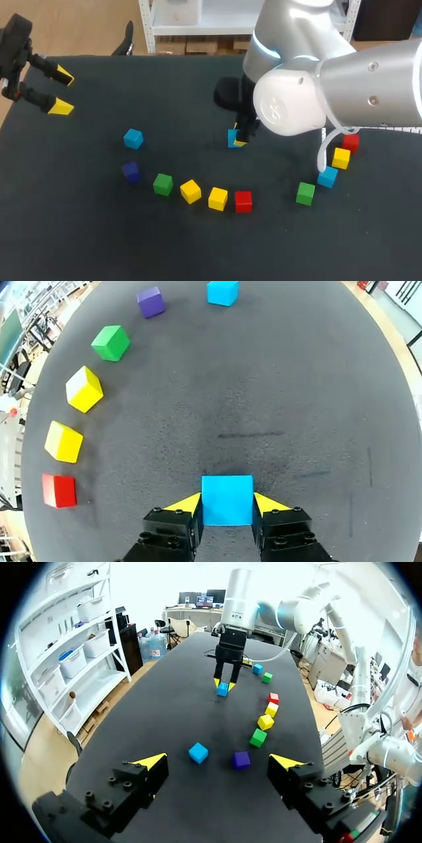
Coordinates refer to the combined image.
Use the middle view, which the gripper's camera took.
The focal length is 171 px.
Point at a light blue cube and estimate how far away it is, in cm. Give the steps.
Pixel: (227, 499)
Edges: (201, 500), (253, 500)
Apparent span = 253 - 201 = 52 px
Real span ≈ 2.9 cm
Distance = focal length * real span / apparent span = 171 * 2.9 / 52 = 9.5 cm
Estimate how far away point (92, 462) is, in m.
0.118
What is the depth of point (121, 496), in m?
0.113
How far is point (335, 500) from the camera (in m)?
0.122
